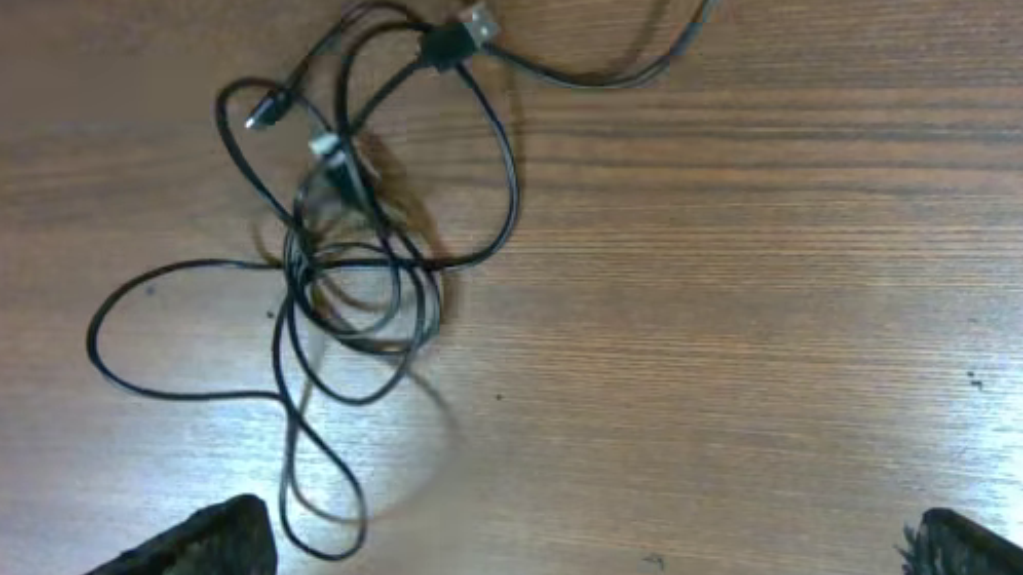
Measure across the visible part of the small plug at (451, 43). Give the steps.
Actual size: about 3.1 cm
Edges: (423, 60), (491, 19)
Apparent size = sqrt((491 - 423)^2 + (60 - 19)^2) = 79 px
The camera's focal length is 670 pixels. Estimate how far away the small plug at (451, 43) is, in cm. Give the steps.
Distance = focal length * actual size / apparent size = 670 * 3.1 / 79 = 26.3 cm
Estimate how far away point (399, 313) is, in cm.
30.8
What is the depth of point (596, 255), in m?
0.28
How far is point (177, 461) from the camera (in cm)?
37.4
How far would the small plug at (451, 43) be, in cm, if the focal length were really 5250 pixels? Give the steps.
Distance = focal length * actual size / apparent size = 5250 * 3.1 / 79 = 206.0 cm
